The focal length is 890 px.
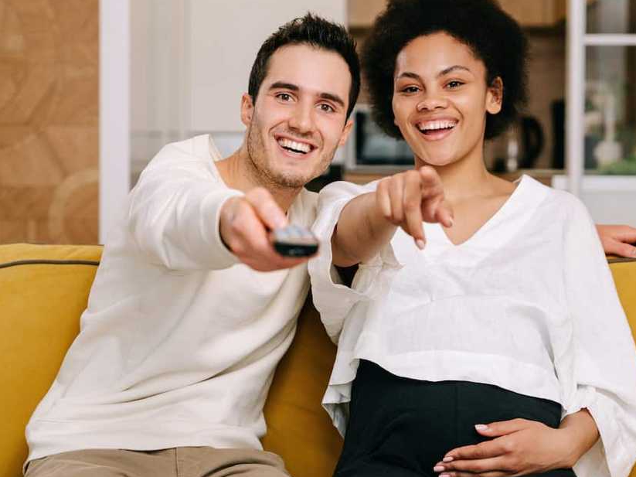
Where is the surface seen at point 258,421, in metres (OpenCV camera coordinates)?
(-0.10, 0.30, 1.44)

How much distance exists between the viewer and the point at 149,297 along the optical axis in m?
1.34

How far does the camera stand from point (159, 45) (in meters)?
3.34

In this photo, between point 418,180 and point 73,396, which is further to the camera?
point 73,396

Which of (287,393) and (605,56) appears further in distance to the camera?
(605,56)

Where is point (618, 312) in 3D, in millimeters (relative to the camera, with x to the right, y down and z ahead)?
(467, 115, 1359)

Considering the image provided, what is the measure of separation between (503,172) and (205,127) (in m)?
1.85

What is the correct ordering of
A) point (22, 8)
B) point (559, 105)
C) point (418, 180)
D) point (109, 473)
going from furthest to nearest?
1. point (559, 105)
2. point (22, 8)
3. point (109, 473)
4. point (418, 180)

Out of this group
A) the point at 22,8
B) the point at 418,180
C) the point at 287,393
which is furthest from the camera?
the point at 22,8

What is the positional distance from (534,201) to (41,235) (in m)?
2.04

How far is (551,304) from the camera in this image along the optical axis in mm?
1360

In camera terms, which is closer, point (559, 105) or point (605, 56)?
point (605, 56)

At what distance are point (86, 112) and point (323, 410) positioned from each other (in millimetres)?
1848

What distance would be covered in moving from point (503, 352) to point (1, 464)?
32.4 inches

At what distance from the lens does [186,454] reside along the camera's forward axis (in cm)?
131

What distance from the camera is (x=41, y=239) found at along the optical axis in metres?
3.05

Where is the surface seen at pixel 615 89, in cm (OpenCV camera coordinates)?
(118, -59, 348)

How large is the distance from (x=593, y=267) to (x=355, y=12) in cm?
372

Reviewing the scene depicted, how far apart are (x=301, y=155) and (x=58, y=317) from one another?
50 centimetres

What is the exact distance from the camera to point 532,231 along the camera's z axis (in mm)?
1440

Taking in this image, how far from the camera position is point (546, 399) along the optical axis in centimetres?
131

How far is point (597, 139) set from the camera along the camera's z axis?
350cm

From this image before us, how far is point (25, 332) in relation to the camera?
1.51 meters
